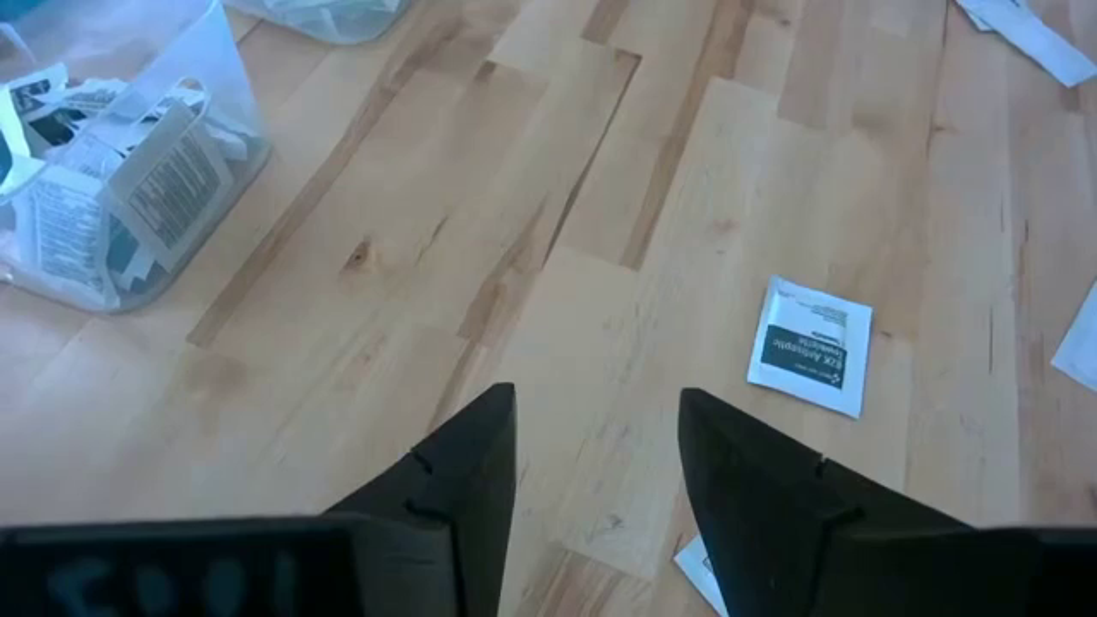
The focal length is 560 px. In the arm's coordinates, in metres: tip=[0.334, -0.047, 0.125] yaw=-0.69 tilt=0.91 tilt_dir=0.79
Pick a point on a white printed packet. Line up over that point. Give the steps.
White printed packet: at (809, 359)
Where the gripper would land: (547, 530)
Gap right in the image: about 0.116 m
Gap up in the image: about 0.073 m
Image right, in the arm's axes = (cos(yaw), sin(yaw)) = (cos(-0.69), sin(-0.69)) = (0.771, -0.637)
Image up, in the arm's axes = (-sin(yaw), cos(yaw)) = (0.637, 0.771)
Move = gap right * image right + gap up * image up = 0.116 * (0.771, -0.637) + 0.073 * (0.637, 0.771) = (0.136, -0.018) m
New position = tip + move = (0.334, -0.047) + (0.136, -0.018) = (0.470, -0.065) m
Length of the move = sqrt(0.136^2 + (-0.018)^2) = 0.137 m
Lined up before the move (within 0.02 m)? 0.137 >= 0.02, so no
